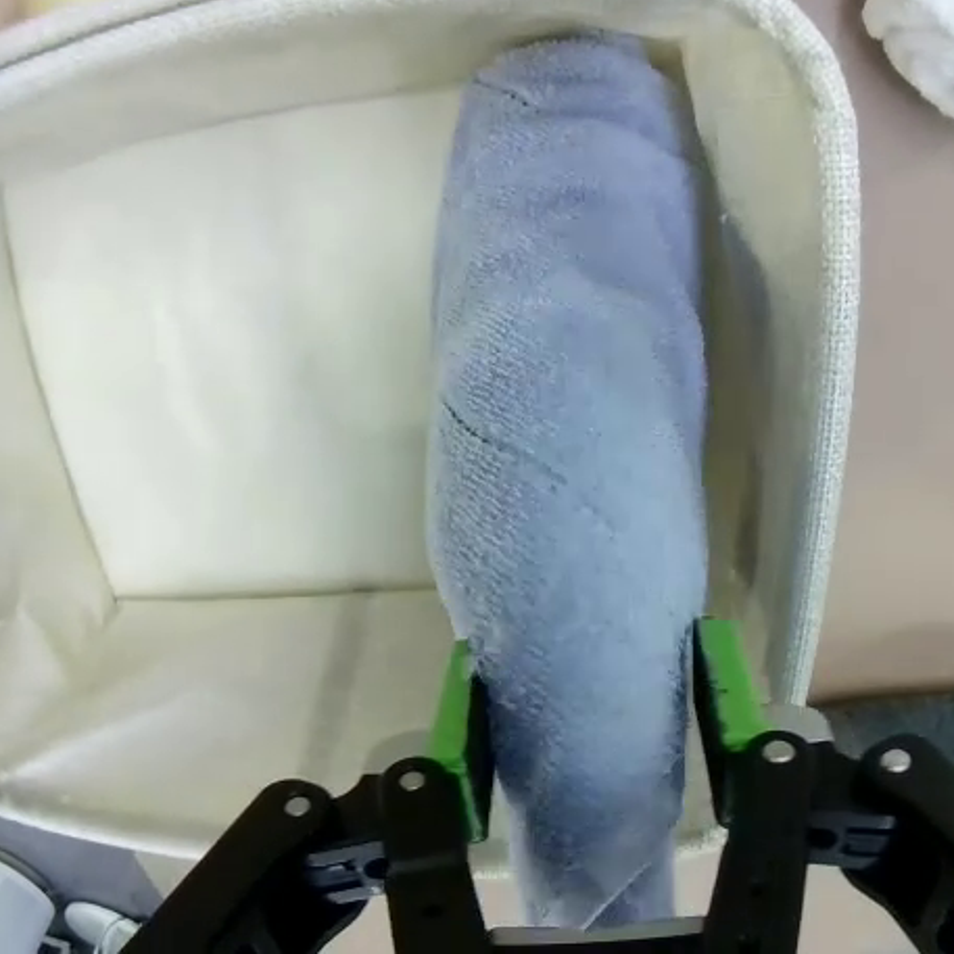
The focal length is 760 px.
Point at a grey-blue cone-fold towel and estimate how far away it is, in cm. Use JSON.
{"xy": [570, 433], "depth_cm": 12.9}
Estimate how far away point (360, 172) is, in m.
0.245
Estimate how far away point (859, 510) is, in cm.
30.6
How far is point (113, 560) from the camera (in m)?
0.310
